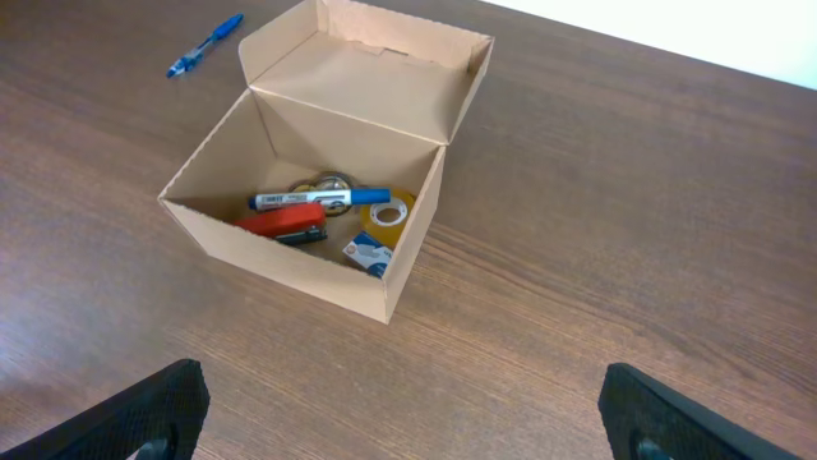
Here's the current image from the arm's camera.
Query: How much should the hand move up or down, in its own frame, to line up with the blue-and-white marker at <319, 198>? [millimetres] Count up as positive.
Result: -69
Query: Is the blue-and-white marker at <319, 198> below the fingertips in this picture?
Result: no
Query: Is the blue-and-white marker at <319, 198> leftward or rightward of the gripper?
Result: left
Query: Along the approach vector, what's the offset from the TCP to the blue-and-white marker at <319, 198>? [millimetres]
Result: 306
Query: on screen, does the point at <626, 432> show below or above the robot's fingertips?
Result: below
